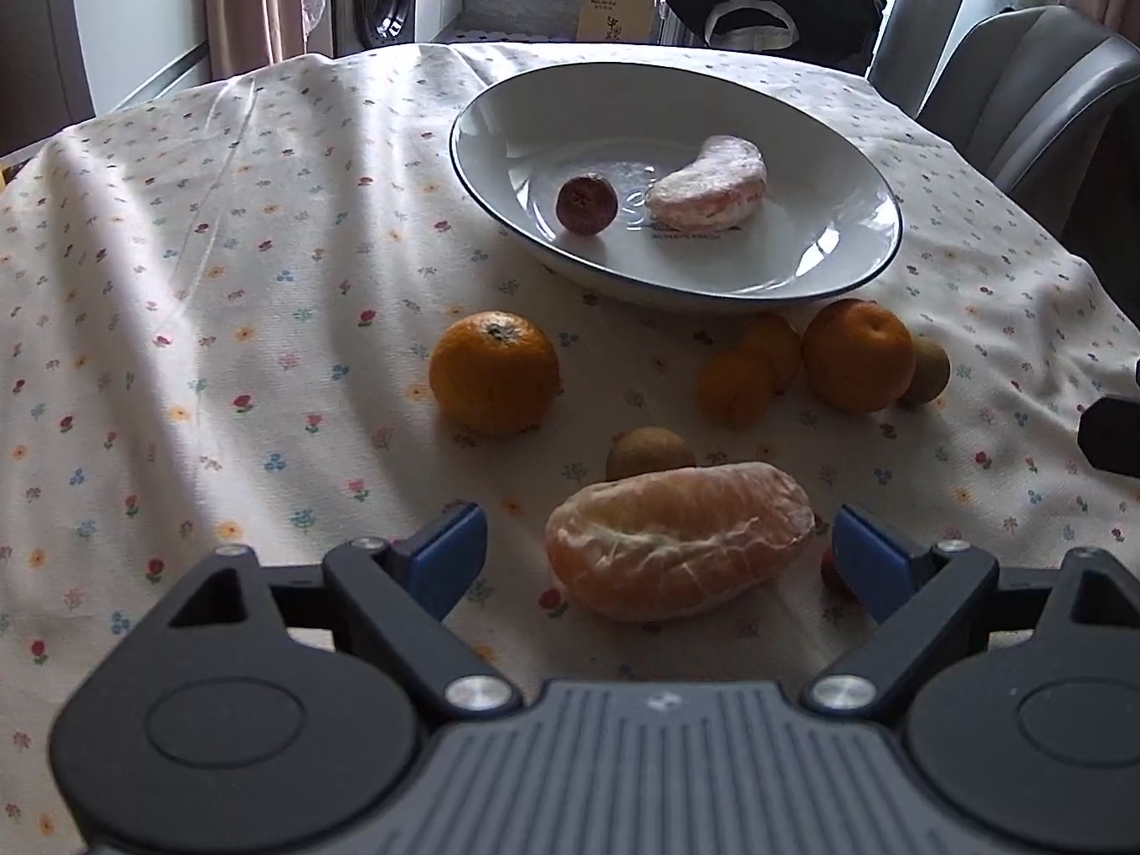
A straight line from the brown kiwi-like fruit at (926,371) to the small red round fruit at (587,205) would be fifteen centimetres long.
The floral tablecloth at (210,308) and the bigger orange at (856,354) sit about twenty-five centimetres from each other.
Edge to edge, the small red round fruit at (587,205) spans three centimetres.
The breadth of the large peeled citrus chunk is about four centimetres.
